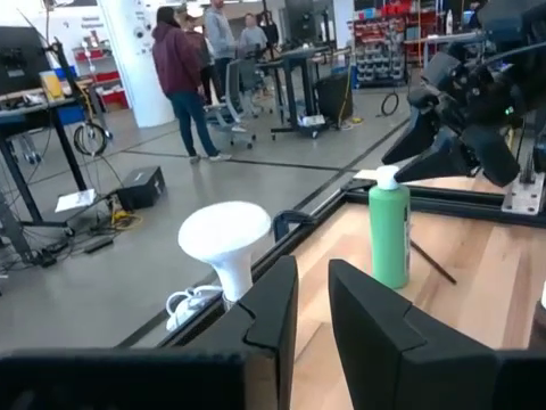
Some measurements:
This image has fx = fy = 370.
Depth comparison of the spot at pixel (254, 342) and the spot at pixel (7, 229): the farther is the spot at pixel (7, 229).
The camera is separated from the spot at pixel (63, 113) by three hundred three centimetres.
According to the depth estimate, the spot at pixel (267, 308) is seven centimetres from the camera.
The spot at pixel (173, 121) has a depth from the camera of five hundred eighty-one centimetres.
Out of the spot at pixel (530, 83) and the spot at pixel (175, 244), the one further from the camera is the spot at pixel (175, 244).
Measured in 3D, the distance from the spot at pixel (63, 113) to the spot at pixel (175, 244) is one hundred fifty-six centimetres.
